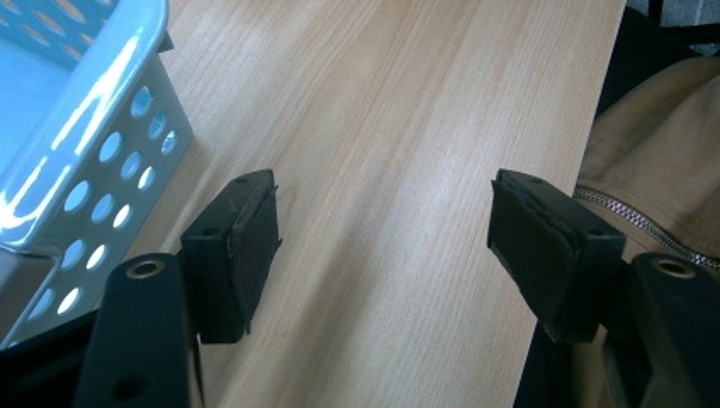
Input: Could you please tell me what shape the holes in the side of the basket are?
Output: The holes in the side of the basket are round.
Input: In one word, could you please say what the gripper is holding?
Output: Nothing
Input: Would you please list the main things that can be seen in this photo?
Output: There is a blue plastic basket, a wooden table, black gripper fingers, and tan fabric with a metal zipper.
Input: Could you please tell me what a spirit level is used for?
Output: Checking whether a surface is level
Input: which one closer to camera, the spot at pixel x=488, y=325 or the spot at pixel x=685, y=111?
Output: The spot at pixel x=488, y=325.
